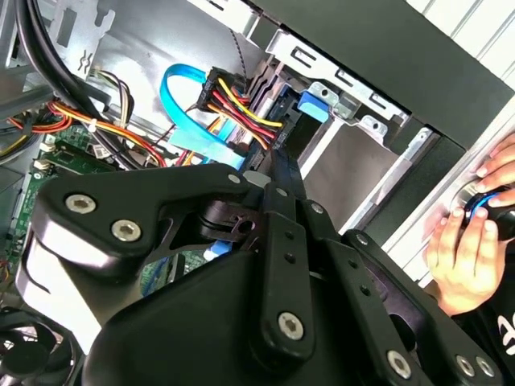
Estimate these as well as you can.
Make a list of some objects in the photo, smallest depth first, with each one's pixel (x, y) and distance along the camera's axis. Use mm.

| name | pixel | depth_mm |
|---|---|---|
| blue flat cable | [183, 122] | 150 |
| blue flat cable | [219, 152] | 153 |
| black cable bundle | [34, 37] | 172 |
| blue flat cable | [228, 126] | 247 |
| black cable bundle | [29, 141] | 299 |
| black cooling fan | [35, 351] | 319 |

